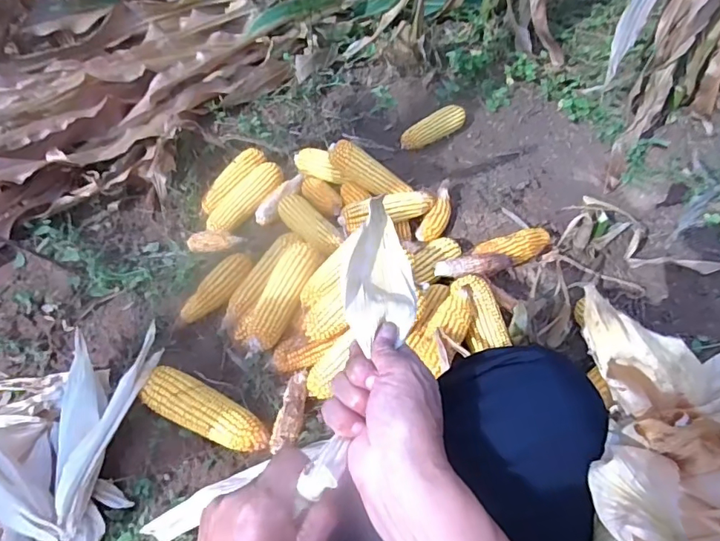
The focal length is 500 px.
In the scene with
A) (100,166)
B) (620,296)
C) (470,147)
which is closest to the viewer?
(620,296)

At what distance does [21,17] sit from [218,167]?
0.895 m

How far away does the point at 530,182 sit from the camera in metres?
1.130

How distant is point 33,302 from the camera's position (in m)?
0.884

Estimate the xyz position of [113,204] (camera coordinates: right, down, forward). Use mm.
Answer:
(-514, -137, 1044)

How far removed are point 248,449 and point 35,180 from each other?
72.8cm

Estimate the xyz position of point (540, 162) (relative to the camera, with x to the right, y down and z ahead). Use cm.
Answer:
(44.9, -26.9, 124.5)

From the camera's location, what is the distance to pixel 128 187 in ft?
3.483

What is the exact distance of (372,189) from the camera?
99.9 centimetres

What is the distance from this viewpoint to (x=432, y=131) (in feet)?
3.931

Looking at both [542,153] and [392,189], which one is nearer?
[392,189]

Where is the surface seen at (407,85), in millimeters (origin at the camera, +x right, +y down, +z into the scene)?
(129, -499, 1345)

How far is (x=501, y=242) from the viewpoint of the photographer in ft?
3.007

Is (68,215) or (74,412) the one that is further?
(68,215)

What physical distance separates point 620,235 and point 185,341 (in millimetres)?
864

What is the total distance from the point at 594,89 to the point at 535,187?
547mm

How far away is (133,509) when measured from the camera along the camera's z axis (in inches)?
26.19

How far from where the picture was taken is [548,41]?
1449 millimetres

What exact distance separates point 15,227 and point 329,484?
922 millimetres

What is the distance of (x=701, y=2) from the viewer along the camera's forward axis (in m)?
1.050

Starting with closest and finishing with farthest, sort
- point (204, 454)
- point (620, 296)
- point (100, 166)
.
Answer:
point (204, 454) → point (620, 296) → point (100, 166)

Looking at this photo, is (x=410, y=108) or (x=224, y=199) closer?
(x=224, y=199)

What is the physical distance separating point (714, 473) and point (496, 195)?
2.820 feet
